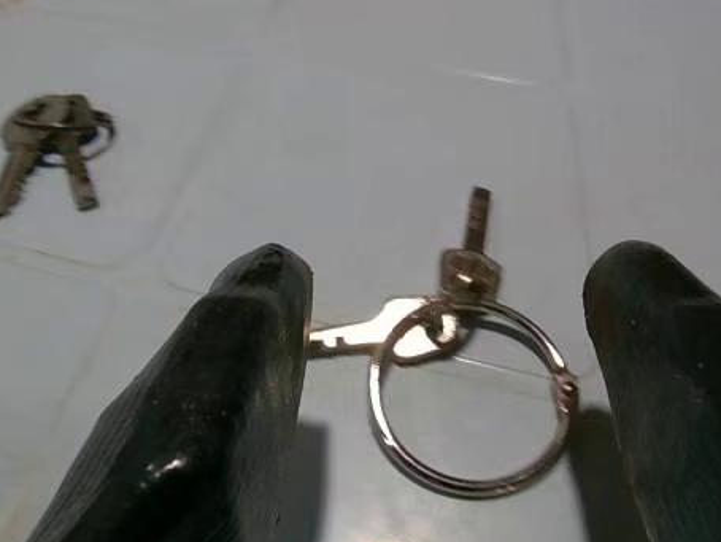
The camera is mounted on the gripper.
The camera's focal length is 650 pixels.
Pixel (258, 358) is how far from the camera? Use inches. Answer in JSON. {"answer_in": 2.8}
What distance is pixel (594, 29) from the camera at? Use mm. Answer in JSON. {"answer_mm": 233}
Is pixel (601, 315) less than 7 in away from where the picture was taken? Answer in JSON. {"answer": true}
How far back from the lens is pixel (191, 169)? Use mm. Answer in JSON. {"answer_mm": 180}
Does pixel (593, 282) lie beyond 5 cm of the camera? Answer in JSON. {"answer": true}
